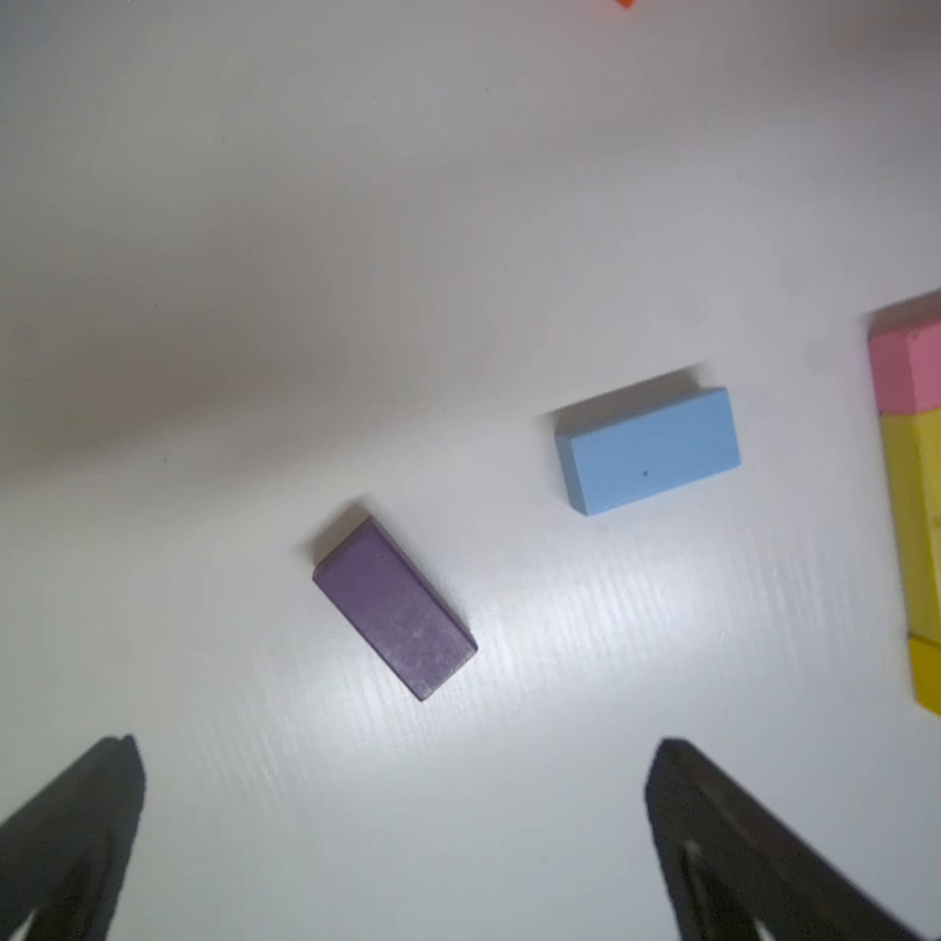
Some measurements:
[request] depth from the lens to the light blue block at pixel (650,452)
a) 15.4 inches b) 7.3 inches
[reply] b) 7.3 inches
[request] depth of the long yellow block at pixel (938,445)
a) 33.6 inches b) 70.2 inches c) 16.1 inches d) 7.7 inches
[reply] d) 7.7 inches
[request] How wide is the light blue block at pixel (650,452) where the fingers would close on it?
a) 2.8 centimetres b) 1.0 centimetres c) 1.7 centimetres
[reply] a) 2.8 centimetres
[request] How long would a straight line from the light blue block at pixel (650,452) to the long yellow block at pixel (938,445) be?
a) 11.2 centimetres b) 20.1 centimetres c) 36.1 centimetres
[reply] a) 11.2 centimetres
